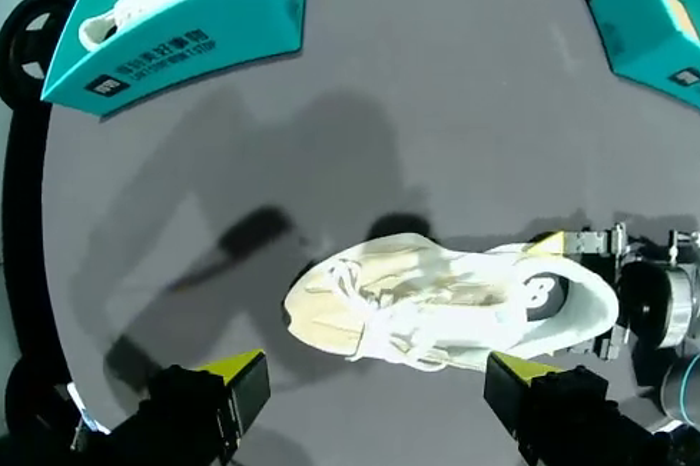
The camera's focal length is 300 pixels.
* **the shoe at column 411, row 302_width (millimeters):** 93
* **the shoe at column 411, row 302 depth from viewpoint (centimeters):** 22
